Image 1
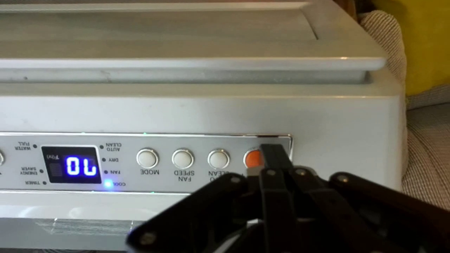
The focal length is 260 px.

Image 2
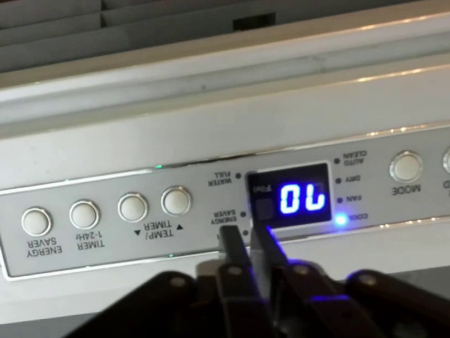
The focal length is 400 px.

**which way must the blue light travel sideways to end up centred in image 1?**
right

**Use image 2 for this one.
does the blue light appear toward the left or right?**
right

